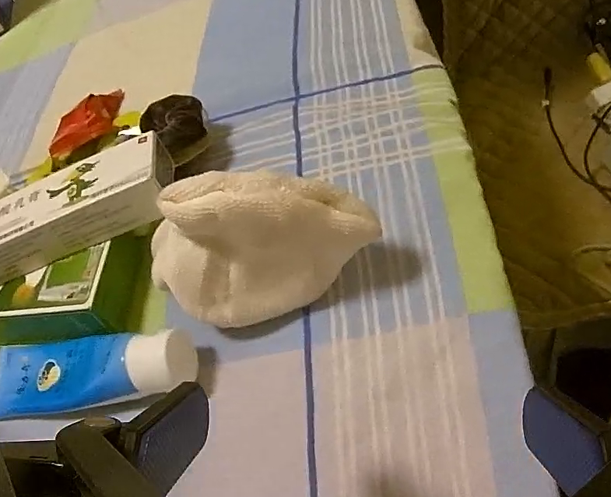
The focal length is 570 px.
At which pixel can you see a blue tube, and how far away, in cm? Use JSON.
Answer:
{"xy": [95, 371], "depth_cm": 26.3}

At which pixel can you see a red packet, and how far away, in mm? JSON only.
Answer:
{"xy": [86, 118], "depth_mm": 372}

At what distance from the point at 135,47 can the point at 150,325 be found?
10.51 inches

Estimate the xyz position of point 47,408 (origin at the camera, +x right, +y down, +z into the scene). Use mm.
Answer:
(-134, 81, 272)

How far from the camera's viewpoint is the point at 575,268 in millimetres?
573

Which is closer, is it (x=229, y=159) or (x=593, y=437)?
(x=593, y=437)

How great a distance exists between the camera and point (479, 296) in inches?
9.80

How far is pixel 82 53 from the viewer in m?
0.481

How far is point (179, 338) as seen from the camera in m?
0.257

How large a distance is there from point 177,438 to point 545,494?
15.3 cm

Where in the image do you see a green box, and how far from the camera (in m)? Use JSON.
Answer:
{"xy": [56, 294], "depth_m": 0.282}

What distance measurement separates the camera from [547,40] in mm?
716

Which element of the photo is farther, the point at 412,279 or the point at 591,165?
the point at 591,165

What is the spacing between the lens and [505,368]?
226 millimetres

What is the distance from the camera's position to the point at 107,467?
7.9cm

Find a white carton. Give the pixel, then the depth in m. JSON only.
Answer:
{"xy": [61, 211], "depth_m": 0.279}

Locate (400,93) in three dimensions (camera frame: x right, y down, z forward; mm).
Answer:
(55, -92, 335)

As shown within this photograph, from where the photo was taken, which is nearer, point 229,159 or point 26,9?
point 229,159

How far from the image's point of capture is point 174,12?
1.536 feet

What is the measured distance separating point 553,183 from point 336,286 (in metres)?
0.464

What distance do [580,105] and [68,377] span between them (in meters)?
0.676
